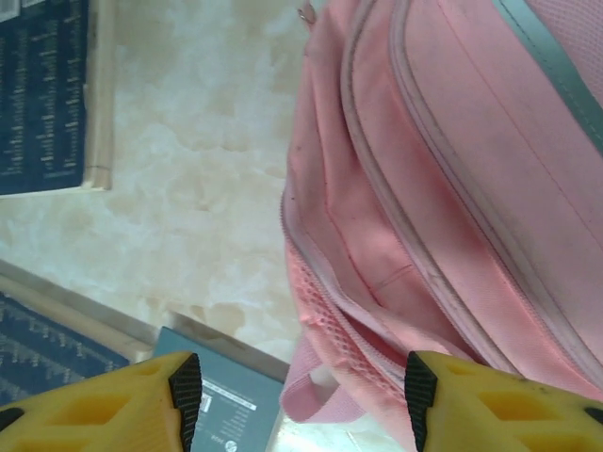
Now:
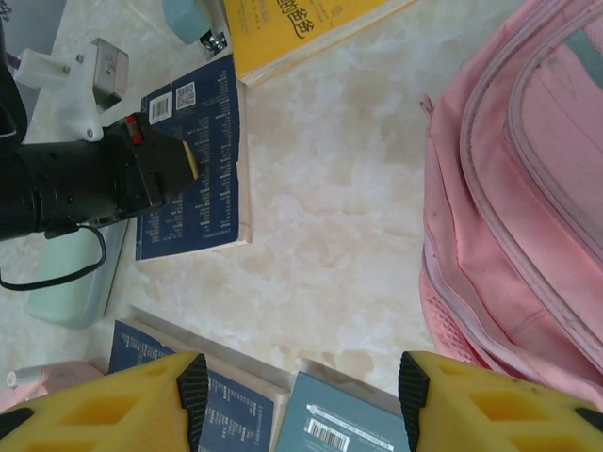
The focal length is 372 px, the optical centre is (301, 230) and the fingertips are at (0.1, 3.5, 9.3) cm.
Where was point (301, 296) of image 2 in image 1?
[171, 243]
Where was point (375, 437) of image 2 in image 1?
[238, 396]
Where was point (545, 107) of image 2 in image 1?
[433, 24]
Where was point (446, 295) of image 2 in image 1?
[301, 244]
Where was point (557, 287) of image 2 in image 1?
[425, 239]
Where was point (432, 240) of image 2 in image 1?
[293, 180]
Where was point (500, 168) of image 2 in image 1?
[383, 99]
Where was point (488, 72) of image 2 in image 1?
out of view
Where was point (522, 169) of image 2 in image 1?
[400, 98]
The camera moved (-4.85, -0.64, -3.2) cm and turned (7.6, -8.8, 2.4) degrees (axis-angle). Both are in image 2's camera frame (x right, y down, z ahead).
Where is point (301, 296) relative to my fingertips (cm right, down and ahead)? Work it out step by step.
In image 1: (171, 243)
Lens distortion: small
Without the rotation = (171, 243) rotated by (-7.6, 8.8, -2.4) degrees = (233, 296)
Parallax in x = 233 - 301 = -68 px
Pixels from centre = 233 - 301 = -68 px
Depth = (focal length * move right - pixels from centre * move ahead) / parallax = (372 * (-4.85) - (-68) * (-3.2)) / (-68) = (-1804.2 - 217.6) / (-68) = -2021.8 / (-68) = 29.7 cm
Right of the camera = (x - centre x) * depth / focal length = (301 - 301) * 29.7 / 372 = 0.0 cm
Down from the camera = (y - centre y) * depth / focal length = (296 - 230) * 29.7 / 372 = 5.3 cm
From the fingertips = (right, down, depth) - fingertips = (0.0, 5.3, 29.7) - (0.1, 3.5, 9.3) = (-0.1, 1.8, 20.4) cm
Is that point where the fingertips would close? no
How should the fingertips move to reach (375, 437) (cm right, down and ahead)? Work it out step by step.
In image 1: (238, 396)
Lens distortion: small
Without the rotation = (238, 396) rotated by (-7.6, 8.8, -2.4) degrees = (302, 458)
Parallax in x = 302 - 375 = -73 px
Pixels from centre = 302 - 301 = 1 px
Depth = (focal length * move right - pixels from centre * move ahead) / parallax = (372 * (-4.85) - 1 * (-3.2)) / (-73) = (-1804.2 - (-3.2)) / (-73) = -1801 / (-73) = 24.7 cm
Right of the camera ~ 5.0 cm
Down from the camera ~ 13.9 cm
From the fingertips = (right, down, depth) - fingertips = (5.0, 13.9, 24.7) - (0.1, 3.5, 9.3) = (4.9, 10.4, 15.4) cm
Is that point where the fingertips would close? no
